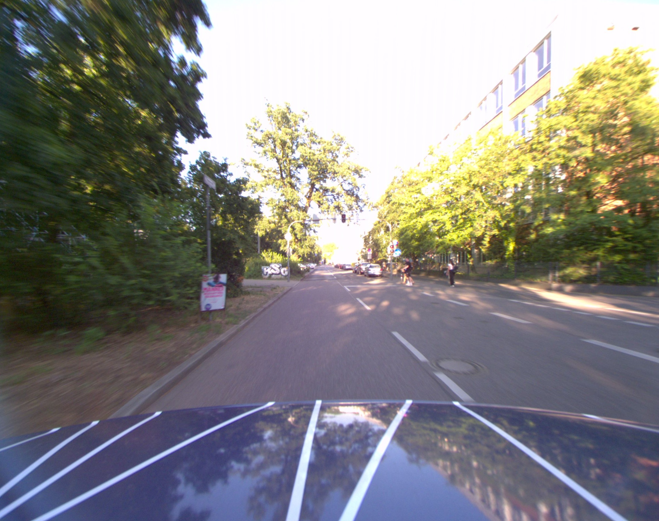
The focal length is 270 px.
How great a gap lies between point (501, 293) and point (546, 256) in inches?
121

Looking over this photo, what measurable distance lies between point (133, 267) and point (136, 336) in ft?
4.78

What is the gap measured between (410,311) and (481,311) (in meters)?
2.30

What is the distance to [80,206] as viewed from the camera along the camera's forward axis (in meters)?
3.86

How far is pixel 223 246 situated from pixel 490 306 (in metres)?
10.5

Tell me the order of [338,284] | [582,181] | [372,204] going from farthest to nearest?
[372,204] > [338,284] > [582,181]

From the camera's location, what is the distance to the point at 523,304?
10.9 meters

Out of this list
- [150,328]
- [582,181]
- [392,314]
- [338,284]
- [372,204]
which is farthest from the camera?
[372,204]

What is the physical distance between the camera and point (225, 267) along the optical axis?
1120 cm

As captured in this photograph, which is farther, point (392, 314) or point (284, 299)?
point (284, 299)

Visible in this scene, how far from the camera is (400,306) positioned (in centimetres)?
1027

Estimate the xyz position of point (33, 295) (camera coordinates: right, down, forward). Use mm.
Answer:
(-4615, 549, 3949)

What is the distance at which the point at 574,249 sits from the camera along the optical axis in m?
13.0

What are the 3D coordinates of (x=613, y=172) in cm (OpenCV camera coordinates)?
(1232, -383, 1226)

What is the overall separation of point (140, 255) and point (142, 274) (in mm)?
506

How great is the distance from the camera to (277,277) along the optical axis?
85.4 ft

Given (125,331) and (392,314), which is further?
(392,314)

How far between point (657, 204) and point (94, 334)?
19.1 meters

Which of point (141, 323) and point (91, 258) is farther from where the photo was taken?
point (141, 323)

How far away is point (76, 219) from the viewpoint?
357cm

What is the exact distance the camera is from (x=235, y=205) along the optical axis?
392 inches

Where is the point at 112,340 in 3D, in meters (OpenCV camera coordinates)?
(-3.78, 1.39, 4.46)

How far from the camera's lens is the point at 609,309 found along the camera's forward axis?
32.5 ft
